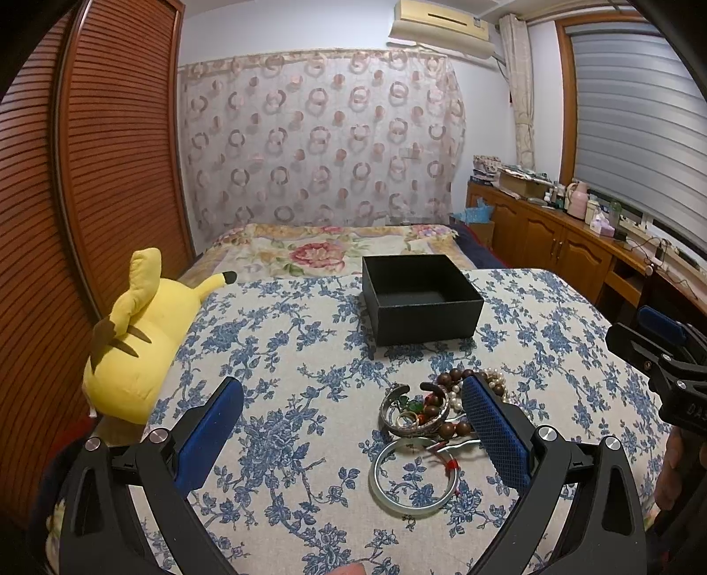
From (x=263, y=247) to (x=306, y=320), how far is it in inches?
41.12

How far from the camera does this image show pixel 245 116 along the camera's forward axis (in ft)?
5.336

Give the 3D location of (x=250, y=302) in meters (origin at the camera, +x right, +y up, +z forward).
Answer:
(-0.157, -0.002, 0.393)

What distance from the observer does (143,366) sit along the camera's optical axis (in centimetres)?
40.1

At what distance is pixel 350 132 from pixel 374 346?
6.701 ft

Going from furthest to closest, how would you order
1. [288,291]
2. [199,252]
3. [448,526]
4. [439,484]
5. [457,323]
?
1. [199,252]
2. [288,291]
3. [457,323]
4. [439,484]
5. [448,526]

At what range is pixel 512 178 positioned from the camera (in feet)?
5.118

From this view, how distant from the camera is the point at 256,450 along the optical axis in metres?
0.201

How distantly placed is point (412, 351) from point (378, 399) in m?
0.081

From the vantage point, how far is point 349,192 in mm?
2092

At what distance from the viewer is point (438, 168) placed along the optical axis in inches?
79.47

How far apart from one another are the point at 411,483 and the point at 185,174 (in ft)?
8.045

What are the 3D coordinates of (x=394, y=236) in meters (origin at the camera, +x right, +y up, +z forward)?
(0.219, 0.344, 1.423)

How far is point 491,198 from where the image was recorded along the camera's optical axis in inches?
72.82

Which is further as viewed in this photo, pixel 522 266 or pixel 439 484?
pixel 522 266

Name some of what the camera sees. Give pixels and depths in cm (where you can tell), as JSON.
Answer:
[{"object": "open black box", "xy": [420, 300]}, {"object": "pale green bangle", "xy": [416, 475]}, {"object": "yellow plush toy", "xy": [137, 349], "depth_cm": 41.8}]

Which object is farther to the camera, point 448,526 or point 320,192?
point 320,192

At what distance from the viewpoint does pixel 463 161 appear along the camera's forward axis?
80.36 inches
